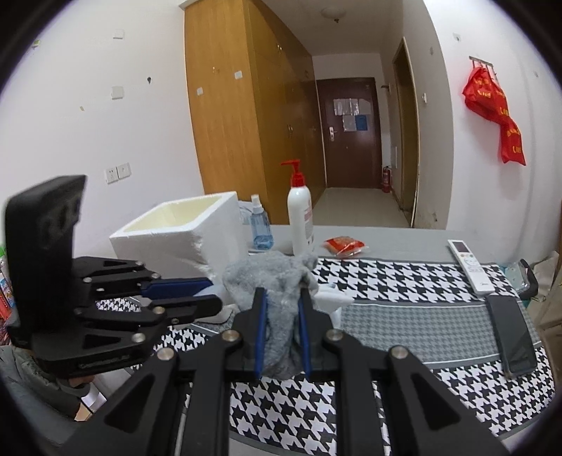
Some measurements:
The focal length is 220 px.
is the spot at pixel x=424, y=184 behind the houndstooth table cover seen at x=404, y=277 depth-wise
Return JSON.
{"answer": true}
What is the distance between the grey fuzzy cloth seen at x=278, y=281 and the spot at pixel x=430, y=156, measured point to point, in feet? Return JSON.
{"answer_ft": 5.9}
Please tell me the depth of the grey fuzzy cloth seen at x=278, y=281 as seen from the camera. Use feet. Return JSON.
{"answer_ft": 0.4}
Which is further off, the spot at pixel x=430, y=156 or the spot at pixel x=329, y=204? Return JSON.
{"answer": "spot at pixel x=329, y=204"}
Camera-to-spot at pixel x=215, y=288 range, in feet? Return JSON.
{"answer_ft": 0.5}
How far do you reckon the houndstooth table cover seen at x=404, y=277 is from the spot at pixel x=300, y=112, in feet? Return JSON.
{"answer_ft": 8.1}
